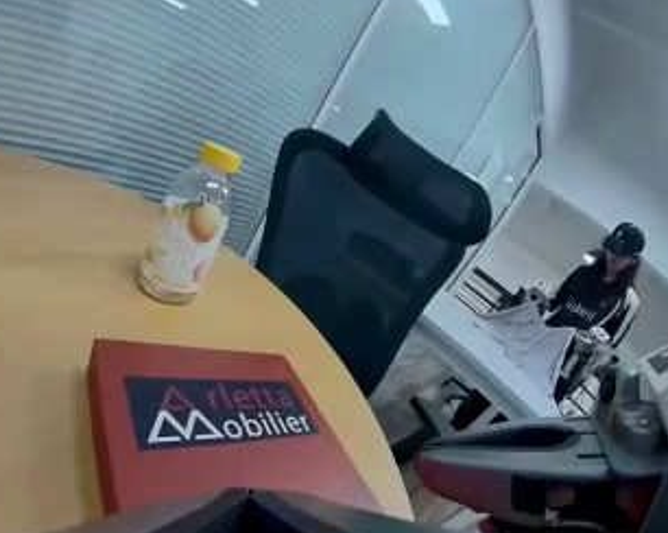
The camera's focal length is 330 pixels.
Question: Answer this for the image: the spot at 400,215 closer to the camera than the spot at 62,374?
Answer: No

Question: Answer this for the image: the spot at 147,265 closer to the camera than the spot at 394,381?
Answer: Yes

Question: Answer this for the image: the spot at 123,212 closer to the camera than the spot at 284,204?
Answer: Yes

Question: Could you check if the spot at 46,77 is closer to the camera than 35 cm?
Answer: No

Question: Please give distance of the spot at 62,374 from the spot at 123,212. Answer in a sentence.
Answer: The distance from the spot at 62,374 to the spot at 123,212 is 36.8 cm.

